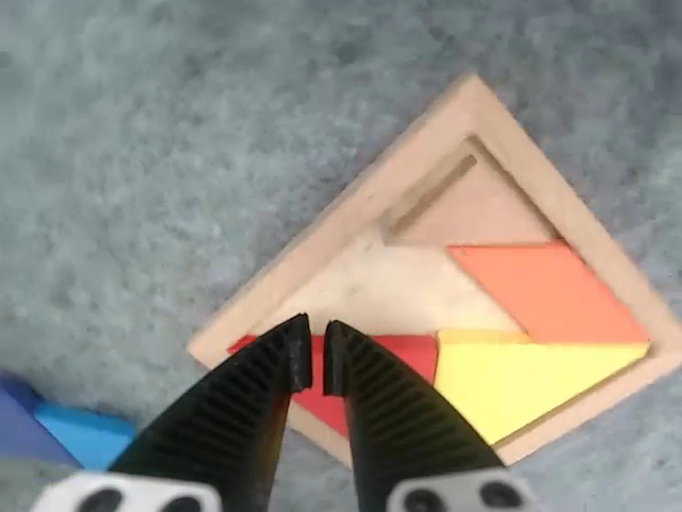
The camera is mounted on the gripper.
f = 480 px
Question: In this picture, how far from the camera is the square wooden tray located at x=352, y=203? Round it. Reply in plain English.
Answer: It's roughly 0.14 metres from the lens.

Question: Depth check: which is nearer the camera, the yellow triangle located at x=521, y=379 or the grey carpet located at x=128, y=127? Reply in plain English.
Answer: The closer one is the grey carpet.

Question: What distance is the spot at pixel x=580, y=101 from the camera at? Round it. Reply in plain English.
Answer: 0.13 metres from the camera.

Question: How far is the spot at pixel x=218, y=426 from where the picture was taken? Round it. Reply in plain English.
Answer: It's roughly 0.09 metres from the lens.

